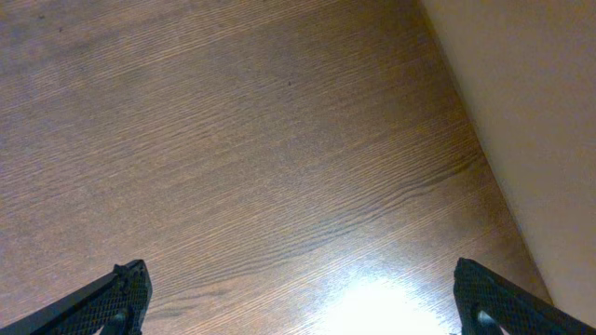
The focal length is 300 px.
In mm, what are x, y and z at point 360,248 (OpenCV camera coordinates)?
(79, 100, 364)

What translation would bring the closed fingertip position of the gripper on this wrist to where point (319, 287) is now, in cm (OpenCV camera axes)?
(2.9, 10.6, 25.7)

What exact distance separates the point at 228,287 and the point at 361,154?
220mm

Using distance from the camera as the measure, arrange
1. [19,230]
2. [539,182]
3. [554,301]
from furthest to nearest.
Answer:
[554,301], [539,182], [19,230]

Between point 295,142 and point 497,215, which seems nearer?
point 295,142

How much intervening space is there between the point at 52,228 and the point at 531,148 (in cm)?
52.6

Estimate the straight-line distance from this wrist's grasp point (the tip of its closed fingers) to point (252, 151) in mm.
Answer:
271

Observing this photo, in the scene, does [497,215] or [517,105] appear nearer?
[517,105]

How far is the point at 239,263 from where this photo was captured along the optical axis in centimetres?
34.2

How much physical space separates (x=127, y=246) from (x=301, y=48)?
0.306 metres

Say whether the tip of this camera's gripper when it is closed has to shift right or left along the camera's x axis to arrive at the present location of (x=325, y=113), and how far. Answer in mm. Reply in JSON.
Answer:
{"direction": "right", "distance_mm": 37}

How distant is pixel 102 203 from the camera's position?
0.326m

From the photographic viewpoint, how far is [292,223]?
1.163 feet

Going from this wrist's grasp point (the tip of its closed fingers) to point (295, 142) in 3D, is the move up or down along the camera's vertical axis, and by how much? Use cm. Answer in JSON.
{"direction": "up", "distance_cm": 6.3}

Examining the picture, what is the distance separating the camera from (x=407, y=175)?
0.382 m

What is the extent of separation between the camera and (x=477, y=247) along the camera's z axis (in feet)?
1.267

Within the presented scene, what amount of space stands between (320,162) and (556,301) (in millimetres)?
352

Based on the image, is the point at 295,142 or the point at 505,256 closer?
the point at 295,142

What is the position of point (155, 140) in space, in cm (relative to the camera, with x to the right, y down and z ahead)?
(-15.9, -3.0, 34.1)

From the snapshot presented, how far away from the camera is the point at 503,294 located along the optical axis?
0.238 feet

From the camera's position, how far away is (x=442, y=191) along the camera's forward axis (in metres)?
0.387

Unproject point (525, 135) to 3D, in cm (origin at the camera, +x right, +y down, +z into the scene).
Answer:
(25.6, -3.4, 33.2)

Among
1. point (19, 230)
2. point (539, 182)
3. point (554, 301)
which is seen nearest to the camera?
point (19, 230)

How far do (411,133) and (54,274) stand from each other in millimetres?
436

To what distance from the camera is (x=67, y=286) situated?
314 mm

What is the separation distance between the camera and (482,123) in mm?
387

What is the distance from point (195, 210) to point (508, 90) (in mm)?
374
